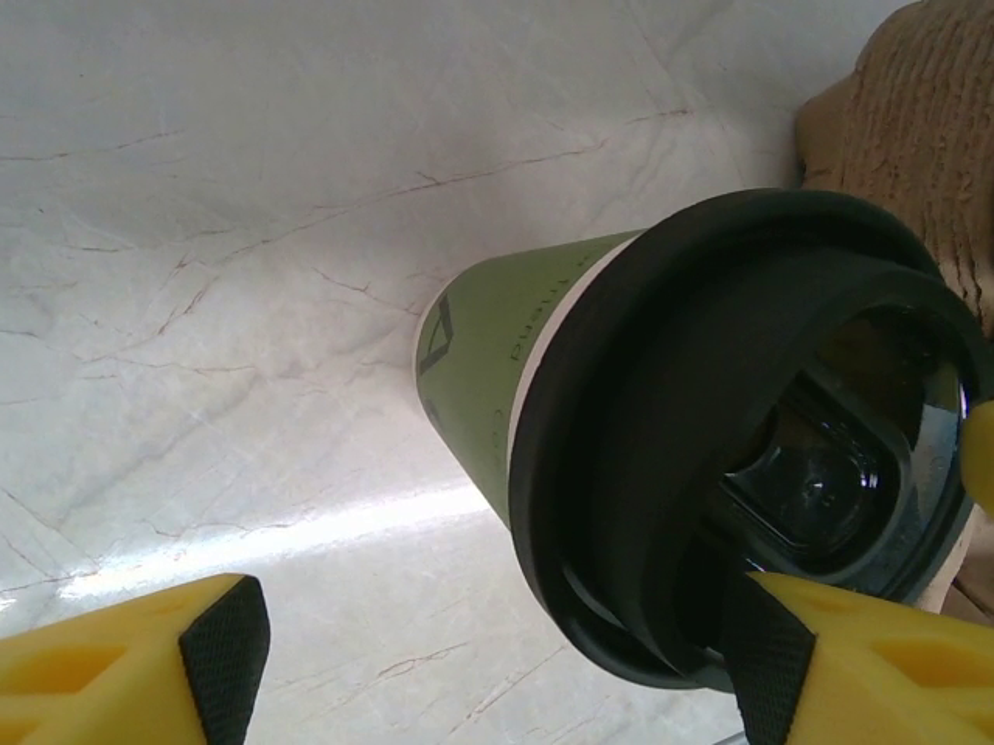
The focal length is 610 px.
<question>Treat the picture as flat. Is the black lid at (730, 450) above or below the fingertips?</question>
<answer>above</answer>
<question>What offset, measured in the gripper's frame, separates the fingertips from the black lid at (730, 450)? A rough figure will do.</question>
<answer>28 mm right, 32 mm up, 7 mm back</answer>
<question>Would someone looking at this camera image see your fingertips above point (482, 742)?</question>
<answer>yes</answer>
